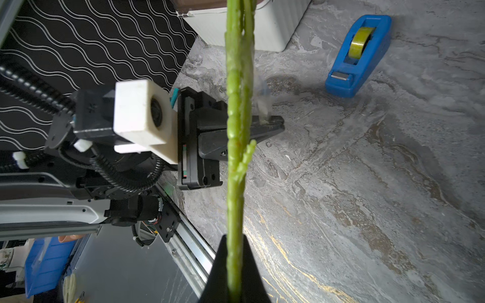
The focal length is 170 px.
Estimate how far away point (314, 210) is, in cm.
29.1
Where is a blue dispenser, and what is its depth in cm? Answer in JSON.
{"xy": [357, 52], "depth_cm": 27.9}
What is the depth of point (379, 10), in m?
0.324
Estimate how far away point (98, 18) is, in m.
0.502
